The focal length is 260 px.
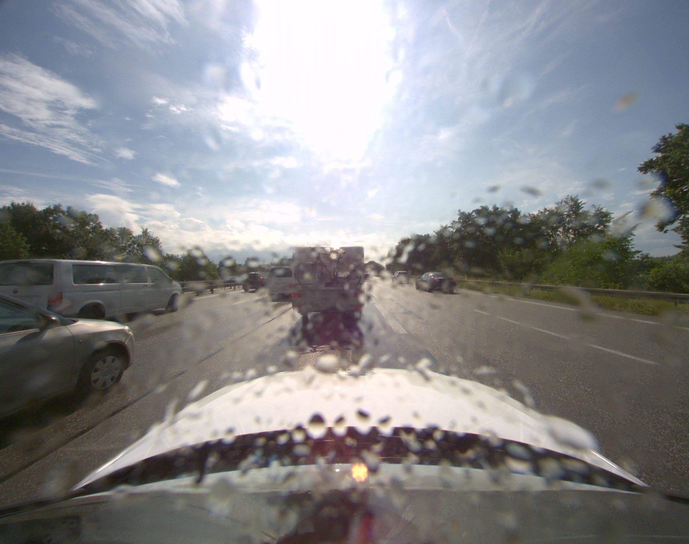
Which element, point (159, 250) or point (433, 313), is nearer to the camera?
point (433, 313)

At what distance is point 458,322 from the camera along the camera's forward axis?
756 cm

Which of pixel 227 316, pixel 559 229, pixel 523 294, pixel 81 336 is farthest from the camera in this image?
pixel 559 229

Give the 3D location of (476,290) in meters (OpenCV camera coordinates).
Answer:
(10.08, 1.57, 20.42)

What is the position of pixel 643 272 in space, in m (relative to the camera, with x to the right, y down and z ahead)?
(14.06, 0.11, 12.33)

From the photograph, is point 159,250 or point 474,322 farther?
point 159,250

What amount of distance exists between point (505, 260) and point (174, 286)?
24.3 metres

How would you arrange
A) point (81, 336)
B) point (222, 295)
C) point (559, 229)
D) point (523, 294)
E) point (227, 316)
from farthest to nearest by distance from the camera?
point (559, 229)
point (222, 295)
point (523, 294)
point (227, 316)
point (81, 336)

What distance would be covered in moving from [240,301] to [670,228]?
24.3 metres

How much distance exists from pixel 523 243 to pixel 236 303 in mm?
28212

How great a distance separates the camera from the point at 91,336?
3107 millimetres

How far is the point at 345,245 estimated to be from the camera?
26.1ft

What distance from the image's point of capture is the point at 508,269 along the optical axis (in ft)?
71.5

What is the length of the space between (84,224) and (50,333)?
48724 mm

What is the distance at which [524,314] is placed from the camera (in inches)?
350

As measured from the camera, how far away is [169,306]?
33.7 feet

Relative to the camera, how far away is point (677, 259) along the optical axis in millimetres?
12080

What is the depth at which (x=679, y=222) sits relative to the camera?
14.2 m

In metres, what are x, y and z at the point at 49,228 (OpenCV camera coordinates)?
(-36.76, -5.09, 31.56)

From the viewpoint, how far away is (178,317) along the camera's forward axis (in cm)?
936

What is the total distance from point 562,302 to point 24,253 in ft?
156

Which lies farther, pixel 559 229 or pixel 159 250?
pixel 159 250

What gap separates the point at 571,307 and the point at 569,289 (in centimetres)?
287
